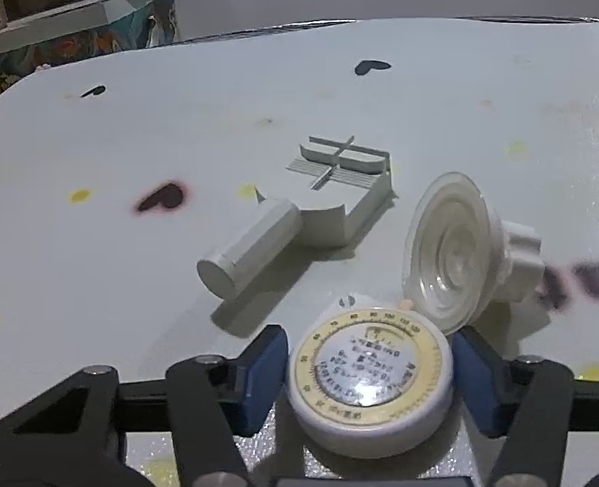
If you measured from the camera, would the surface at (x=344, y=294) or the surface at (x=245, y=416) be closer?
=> the surface at (x=245, y=416)
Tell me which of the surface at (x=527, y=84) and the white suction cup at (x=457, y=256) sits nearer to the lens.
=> That would be the white suction cup at (x=457, y=256).
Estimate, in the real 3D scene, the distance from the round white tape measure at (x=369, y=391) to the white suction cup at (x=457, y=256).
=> approx 5.3 cm
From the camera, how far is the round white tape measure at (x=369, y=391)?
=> I'd estimate 14.2 cm.
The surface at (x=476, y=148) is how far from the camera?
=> Roughly 26.5 cm from the viewpoint.
